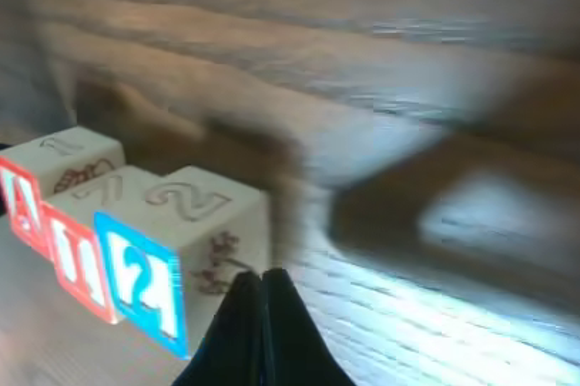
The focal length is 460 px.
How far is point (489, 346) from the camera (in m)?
0.08
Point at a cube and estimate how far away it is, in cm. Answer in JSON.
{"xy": [70, 157], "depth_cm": 13.6}
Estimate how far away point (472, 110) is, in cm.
7.4
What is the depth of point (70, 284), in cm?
12.9
